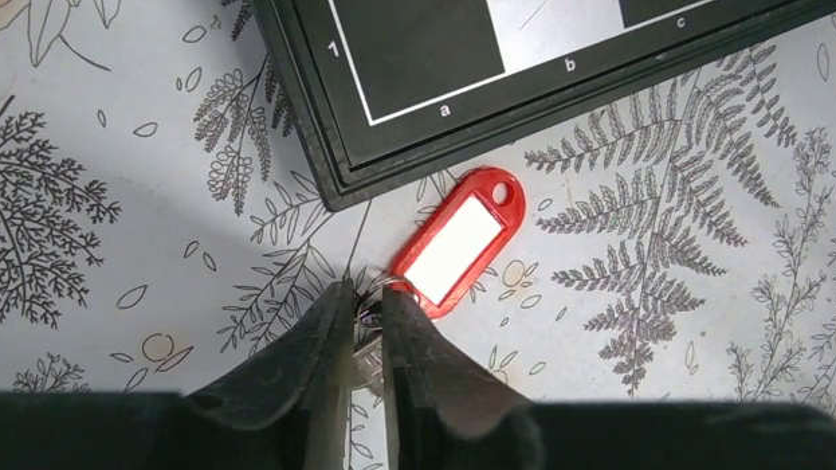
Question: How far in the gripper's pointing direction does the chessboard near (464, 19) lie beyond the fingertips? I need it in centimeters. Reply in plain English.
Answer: Counting only the direction the gripper points, the chessboard near (464, 19) is ahead of the jaw tips by 4.0 centimeters.

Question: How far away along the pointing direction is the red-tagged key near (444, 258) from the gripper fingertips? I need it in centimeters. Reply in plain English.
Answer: Only counting the approach direction, the red-tagged key near (444, 258) is forward of the fingertip plane by 1.6 centimeters.

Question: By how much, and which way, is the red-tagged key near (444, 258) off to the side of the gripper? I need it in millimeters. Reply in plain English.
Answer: Taken left-right from the claw, the red-tagged key near (444, 258) is located 22 millimeters right.

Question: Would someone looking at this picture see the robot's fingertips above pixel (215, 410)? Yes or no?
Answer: Yes.

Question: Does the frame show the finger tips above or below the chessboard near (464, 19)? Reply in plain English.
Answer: In the frame, the finger tips are below the chessboard near (464, 19).

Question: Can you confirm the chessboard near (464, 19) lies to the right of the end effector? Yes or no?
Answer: Yes

